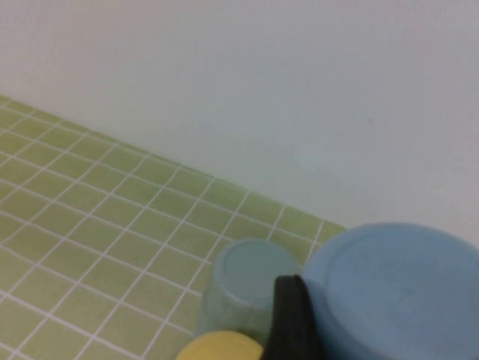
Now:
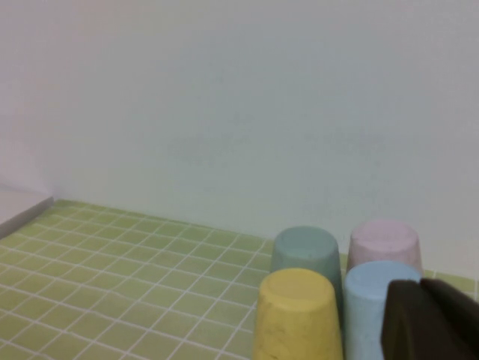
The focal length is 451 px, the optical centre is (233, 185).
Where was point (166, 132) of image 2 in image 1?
[85, 36]
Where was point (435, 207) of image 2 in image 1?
[423, 201]
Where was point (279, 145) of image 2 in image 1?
[242, 88]
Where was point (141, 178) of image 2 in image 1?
[51, 90]
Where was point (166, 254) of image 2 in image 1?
[80, 205]
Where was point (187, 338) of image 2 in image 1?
[97, 347]
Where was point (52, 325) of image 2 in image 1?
out of view
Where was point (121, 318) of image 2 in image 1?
[11, 309]
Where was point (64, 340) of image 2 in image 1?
out of view
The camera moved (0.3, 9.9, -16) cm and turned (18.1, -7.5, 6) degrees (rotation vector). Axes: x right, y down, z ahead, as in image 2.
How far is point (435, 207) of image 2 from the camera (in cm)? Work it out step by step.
Same point in image 1: (423, 201)
Lens distortion: small
Corrected for the turn = (423, 201) rotated by (-18.1, 7.5, -6) degrees = (520, 330)
Disparity in y = 330 − 207 = 123 px
Pixels from centre = 330 − 185 = 145 px
Depth = (focal length × move down − pixels from centre × move ahead) ÷ disparity = (451 × 9.9 − 145 × (-16)) ÷ 123 = (4464.9 − (-2320)) ÷ 123 = 6784.9 ÷ 123 = 55.2 cm
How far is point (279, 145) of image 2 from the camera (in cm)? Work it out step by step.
Same point in image 1: (242, 88)
Lens distortion: small
Corrected for the turn = (242, 88) rotated by (-18.1, 7.5, -6) degrees = (299, 228)
Disparity in y = 228 − 145 = 83 px
Pixels from centre = 228 − 185 = 43 px
Depth = (focal length × move down − pixels from centre × move ahead) ÷ disparity = (451 × 9.9 − 43 × (-16)) ÷ 83 = (4464.9 − (-688)) ÷ 83 = 5152.9 ÷ 83 = 62.1 cm
